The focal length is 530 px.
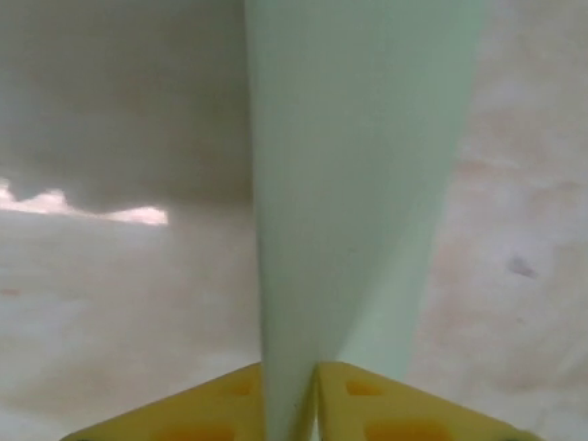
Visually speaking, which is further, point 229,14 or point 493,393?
point 493,393

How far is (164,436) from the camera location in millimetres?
71

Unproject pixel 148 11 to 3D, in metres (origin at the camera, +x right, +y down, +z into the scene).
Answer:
(-0.026, -0.037, 0.092)

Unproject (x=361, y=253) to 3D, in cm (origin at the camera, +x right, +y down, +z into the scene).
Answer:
(1.8, 0.9, 14.1)

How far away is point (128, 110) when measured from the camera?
0.328 ft

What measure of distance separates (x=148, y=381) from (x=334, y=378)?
0.073m

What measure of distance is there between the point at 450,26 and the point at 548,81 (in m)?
0.035

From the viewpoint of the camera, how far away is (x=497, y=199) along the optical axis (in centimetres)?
14.6

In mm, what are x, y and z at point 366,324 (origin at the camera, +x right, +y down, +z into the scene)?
(21, 30, 156)

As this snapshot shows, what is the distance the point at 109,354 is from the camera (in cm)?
13.0

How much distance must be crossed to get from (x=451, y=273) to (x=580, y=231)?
48mm

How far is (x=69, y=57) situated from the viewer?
9.1 cm

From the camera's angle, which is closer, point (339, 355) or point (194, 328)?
point (194, 328)

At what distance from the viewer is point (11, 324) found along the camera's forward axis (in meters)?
0.117

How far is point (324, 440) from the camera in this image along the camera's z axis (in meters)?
0.069

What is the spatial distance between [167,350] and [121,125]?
2.42 inches

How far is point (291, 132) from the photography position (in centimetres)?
11.6

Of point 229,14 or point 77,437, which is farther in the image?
point 229,14

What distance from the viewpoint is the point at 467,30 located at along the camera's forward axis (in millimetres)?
115

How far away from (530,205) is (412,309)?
0.151 ft

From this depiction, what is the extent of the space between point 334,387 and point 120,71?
6.6 cm

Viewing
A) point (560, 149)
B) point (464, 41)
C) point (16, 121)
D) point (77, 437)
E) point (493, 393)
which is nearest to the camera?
point (77, 437)

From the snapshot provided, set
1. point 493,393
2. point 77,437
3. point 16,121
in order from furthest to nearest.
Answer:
point 493,393 → point 16,121 → point 77,437
